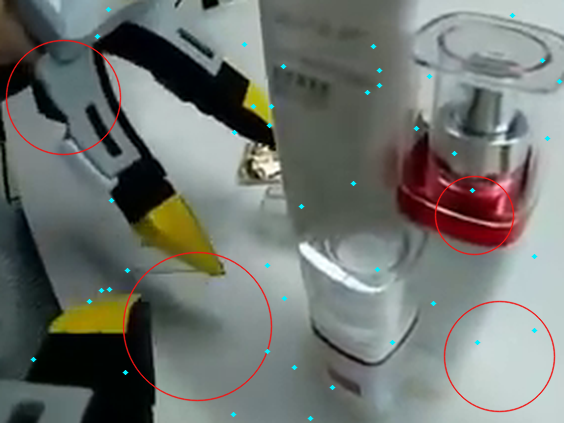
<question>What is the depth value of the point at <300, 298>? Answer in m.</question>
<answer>The point at <300, 298> sits about 0.233 meters away.</answer>
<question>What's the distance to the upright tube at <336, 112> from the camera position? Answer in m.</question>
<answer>About 0.115 meters from the camera.</answer>
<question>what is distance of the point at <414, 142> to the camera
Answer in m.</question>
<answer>0.110 meters or so.</answer>
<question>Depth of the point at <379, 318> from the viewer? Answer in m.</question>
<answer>Somewhere near 0.110 meters.</answer>
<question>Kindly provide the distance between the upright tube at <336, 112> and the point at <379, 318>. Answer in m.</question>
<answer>It comes to 0.059 meters.</answer>
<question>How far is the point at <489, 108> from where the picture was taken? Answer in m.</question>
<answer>I'd estimate 0.083 meters.</answer>
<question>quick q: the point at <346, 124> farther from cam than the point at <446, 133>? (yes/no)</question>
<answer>yes</answer>
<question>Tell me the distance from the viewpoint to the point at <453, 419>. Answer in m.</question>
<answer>About 0.169 meters.</answer>
